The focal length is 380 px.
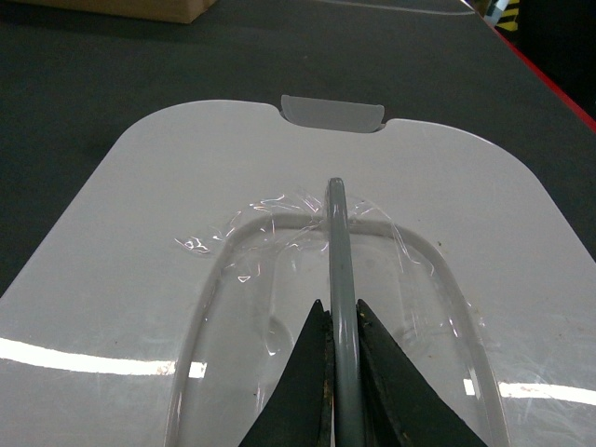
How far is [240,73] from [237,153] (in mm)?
544

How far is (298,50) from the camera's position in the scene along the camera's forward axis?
30.88 inches

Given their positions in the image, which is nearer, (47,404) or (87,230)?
(47,404)

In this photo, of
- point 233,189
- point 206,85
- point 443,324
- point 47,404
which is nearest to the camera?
point 47,404

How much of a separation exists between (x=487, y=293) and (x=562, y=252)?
40 mm

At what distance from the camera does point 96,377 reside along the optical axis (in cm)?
10.6

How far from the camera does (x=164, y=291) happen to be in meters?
0.13

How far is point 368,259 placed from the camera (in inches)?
6.12

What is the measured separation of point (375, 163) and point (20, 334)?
0.516 feet

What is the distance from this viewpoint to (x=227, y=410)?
0.11 metres

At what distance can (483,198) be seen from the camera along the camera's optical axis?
0.18 m

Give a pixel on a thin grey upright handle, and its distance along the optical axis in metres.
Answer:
(337, 233), 0.107 metres

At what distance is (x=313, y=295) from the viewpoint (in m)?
0.14

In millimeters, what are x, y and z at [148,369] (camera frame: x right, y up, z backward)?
(-45, -39, -109)

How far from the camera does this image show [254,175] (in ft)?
0.59

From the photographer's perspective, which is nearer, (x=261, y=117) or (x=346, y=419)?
(x=346, y=419)

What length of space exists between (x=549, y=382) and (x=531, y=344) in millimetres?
14

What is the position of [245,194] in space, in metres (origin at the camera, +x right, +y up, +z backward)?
(-0.027, 0.018, -0.169)
